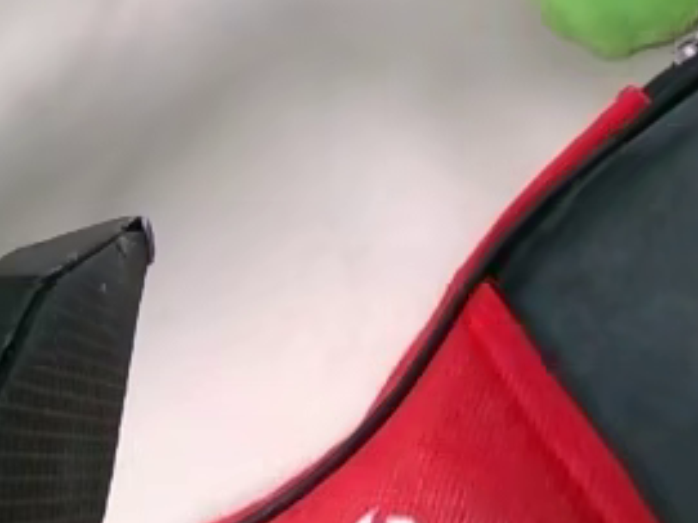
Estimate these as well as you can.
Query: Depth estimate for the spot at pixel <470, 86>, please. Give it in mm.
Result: ~265 millimeters
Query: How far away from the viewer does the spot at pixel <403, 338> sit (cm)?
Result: ~23.2 centimeters
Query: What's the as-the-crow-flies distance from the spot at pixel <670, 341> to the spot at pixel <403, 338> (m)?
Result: ~0.060 meters
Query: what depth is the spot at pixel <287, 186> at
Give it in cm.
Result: ~27.2 centimeters
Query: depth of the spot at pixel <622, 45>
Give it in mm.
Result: ~244 millimeters
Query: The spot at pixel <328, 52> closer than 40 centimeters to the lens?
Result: yes
